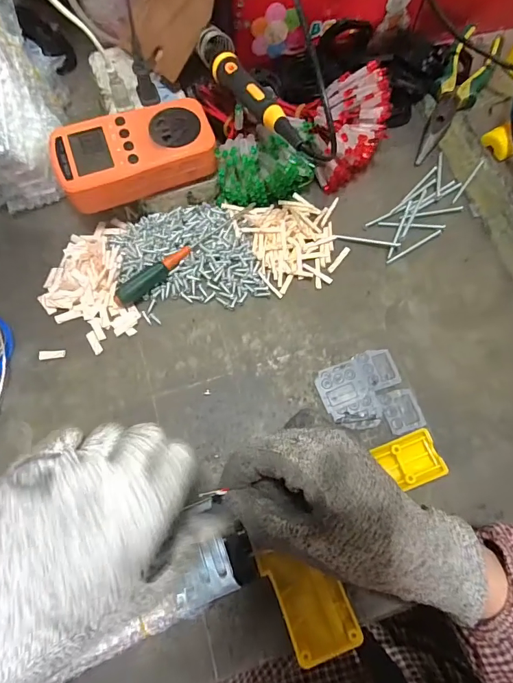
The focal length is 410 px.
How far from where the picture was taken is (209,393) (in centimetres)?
33.3

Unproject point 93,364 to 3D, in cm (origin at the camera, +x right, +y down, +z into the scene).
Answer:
(-13.3, 1.8, 33.8)

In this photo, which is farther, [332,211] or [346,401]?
[332,211]

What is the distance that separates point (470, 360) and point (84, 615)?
320 mm

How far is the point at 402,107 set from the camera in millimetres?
422

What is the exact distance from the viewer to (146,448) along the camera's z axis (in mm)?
213

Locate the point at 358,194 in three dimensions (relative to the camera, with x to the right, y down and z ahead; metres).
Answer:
(0.100, -0.144, 0.397)

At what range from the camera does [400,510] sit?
228 mm

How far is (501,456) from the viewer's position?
0.317m

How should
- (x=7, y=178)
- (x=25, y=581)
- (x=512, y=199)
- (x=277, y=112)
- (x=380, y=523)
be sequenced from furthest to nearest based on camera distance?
(x=512, y=199)
(x=7, y=178)
(x=277, y=112)
(x=380, y=523)
(x=25, y=581)

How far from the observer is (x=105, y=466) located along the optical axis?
19.9 centimetres

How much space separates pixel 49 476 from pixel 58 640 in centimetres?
7.0

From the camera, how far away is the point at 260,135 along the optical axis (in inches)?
13.88

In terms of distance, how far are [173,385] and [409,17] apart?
44.5cm

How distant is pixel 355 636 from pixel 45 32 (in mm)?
601

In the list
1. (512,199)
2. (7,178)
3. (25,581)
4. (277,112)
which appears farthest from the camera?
(512,199)

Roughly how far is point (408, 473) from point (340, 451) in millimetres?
93

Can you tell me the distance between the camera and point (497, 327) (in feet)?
1.143

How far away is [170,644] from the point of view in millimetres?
274

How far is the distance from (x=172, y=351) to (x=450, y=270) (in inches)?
10.19

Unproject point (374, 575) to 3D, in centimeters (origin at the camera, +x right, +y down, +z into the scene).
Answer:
(6.3, 12.5, 21.7)

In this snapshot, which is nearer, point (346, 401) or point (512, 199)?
point (346, 401)
